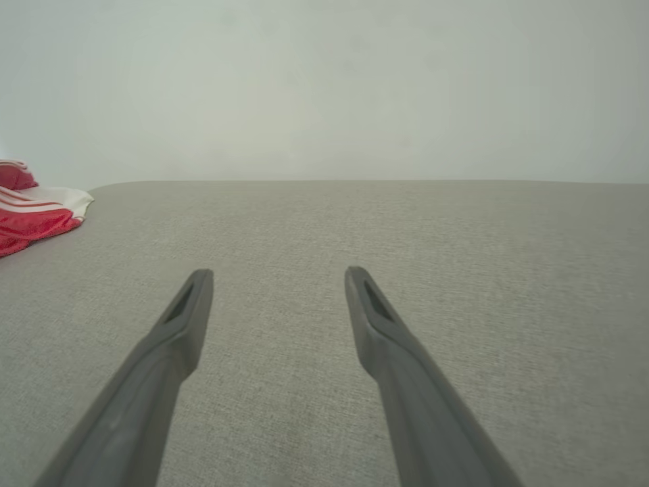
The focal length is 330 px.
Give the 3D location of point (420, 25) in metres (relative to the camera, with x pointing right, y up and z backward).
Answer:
(0.129, 0.297, -0.482)

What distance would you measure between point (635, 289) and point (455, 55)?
15.28 inches

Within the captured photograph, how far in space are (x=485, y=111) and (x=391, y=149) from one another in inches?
5.56

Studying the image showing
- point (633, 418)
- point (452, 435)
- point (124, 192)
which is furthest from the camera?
point (124, 192)

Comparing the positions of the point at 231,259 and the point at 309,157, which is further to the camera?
the point at 309,157

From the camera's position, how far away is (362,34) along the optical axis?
0.506m

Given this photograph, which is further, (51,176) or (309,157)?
(51,176)

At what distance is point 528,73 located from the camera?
1.563 feet

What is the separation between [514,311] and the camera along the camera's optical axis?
0.744ft

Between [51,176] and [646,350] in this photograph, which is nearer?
[646,350]

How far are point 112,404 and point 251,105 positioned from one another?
2.047ft

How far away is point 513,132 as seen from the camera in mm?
518

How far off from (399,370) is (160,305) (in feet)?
0.822

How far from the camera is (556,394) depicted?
18.0 centimetres

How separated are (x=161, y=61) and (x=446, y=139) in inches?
20.90

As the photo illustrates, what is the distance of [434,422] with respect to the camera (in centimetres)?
6.3

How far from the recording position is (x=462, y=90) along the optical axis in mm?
509

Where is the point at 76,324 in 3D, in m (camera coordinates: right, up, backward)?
(-0.220, -0.071, -0.265)

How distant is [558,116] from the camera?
0.492 meters

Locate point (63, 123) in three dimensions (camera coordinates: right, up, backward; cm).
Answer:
(-64.1, 29.8, -76.0)

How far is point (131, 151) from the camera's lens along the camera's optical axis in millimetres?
747

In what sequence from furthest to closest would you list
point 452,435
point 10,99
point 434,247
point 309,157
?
point 10,99, point 309,157, point 434,247, point 452,435

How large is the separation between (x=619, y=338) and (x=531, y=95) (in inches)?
15.70
